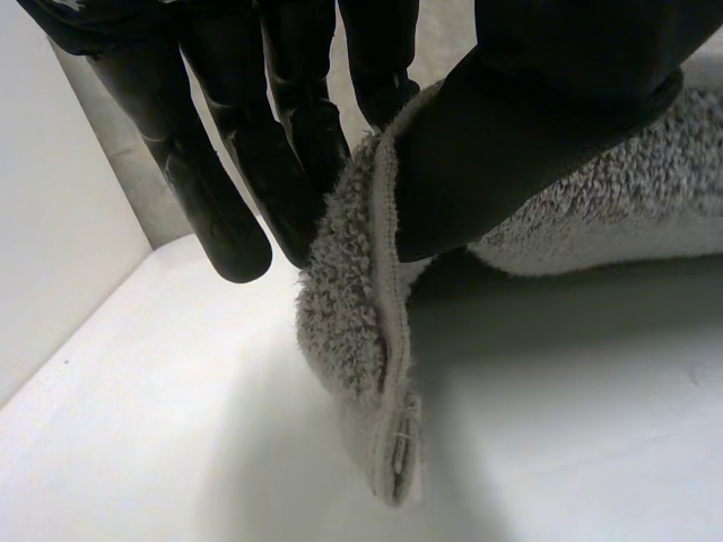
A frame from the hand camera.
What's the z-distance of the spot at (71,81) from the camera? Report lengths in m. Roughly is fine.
Looks like 0.56 m.
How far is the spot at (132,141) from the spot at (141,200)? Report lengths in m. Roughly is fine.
Approximately 0.08 m.
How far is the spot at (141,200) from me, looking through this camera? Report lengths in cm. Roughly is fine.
Maybe 63 cm.
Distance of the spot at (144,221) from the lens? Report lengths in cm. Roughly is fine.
About 64 cm.
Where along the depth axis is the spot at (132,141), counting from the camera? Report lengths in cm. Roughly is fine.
About 60 cm from the camera.
